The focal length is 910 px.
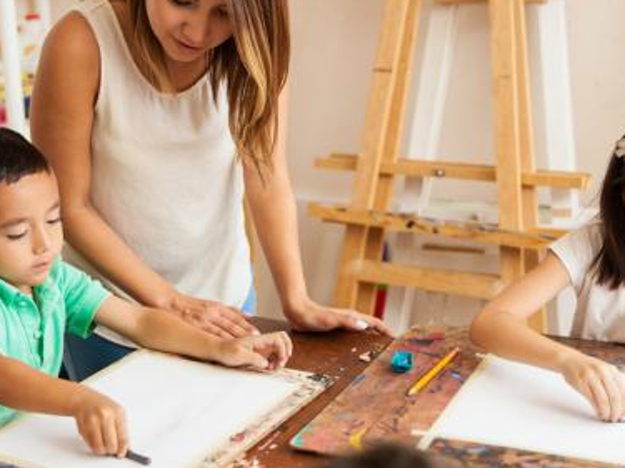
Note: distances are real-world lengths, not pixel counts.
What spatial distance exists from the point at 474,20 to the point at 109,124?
52.4 inches

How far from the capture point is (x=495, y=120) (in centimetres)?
224

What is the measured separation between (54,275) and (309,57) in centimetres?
154

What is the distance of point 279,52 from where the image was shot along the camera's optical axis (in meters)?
1.34

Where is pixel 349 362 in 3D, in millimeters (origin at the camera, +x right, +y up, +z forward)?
(50, -174, 1241)

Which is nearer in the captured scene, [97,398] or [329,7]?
[97,398]

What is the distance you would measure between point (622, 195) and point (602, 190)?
0.03m

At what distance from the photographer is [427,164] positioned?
2.35 m

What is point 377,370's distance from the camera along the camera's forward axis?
1.18 meters

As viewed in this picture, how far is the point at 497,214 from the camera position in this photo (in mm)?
2400

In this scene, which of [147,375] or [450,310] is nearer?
[147,375]

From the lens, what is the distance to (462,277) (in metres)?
2.32

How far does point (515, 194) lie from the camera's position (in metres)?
2.22

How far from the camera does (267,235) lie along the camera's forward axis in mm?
1602

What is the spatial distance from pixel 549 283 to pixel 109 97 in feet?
2.40

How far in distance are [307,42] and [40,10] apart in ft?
2.84

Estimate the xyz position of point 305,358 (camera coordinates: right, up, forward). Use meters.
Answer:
(-0.01, -0.17, 1.25)

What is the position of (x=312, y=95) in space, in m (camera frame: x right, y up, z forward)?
(0.00, 0.41, 2.69)

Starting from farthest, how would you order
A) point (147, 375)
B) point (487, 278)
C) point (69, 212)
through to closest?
point (487, 278) → point (69, 212) → point (147, 375)

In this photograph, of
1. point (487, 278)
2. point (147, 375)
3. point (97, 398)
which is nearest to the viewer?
point (97, 398)

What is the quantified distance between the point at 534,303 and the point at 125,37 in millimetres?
738

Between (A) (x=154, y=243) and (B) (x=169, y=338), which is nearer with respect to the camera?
(B) (x=169, y=338)

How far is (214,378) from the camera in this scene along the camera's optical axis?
45.8 inches
